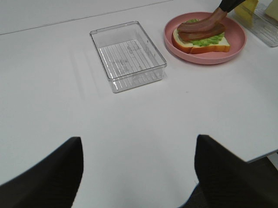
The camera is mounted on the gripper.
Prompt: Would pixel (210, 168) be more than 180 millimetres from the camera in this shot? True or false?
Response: false

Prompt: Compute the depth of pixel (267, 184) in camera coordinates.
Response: 71 millimetres, roughly.

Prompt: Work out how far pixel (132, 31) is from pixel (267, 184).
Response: About 555 millimetres apart.

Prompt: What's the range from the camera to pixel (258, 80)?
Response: About 489 millimetres.

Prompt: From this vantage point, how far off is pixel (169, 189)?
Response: Its depth is about 340 millimetres.

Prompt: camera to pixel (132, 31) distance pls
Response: Looks like 585 millimetres.

